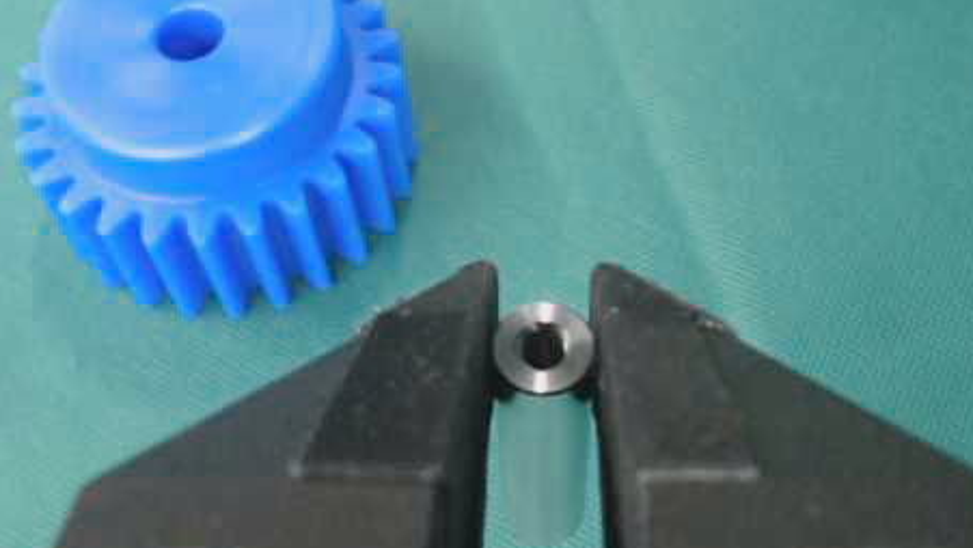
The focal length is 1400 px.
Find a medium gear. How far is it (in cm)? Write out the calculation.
Pixel: (208, 117)
Edge pixels: (19, 138), (410, 104)
Apparent size = sqrt((410 - 19)^2 + (138 - 104)^2) = 392 px
Physical size: about 7.7 cm
Distance from the camera = focal length * physical size / apparent size = 1400 * 7.7 / 392 = 27.5 cm
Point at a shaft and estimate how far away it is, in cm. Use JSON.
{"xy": [542, 348], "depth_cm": 14.6}
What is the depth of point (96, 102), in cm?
26.0
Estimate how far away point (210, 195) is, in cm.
26.4
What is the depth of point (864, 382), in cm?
27.1
